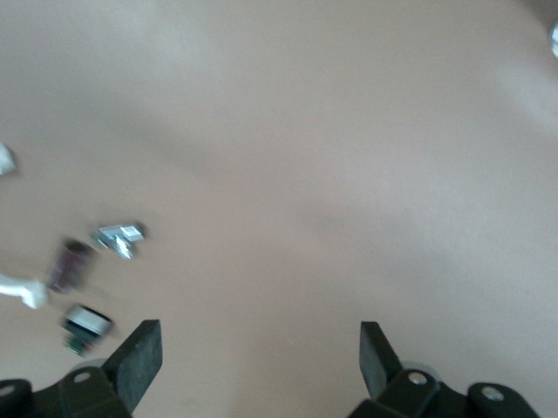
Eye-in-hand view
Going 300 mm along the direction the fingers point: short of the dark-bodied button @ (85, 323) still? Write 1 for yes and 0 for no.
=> 0
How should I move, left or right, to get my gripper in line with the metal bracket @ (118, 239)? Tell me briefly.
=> I'd say left.
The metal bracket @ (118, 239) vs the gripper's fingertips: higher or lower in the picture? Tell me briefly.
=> In the picture, the metal bracket @ (118, 239) appears higher than the gripper's fingertips.
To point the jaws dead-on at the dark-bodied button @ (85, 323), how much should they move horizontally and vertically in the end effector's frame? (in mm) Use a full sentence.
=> The gripper should go 239 mm to the left and 101 mm down.
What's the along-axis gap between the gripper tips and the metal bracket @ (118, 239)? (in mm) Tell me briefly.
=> That'd be 244 mm.
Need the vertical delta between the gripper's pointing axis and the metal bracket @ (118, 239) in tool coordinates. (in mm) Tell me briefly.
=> 8 mm up.
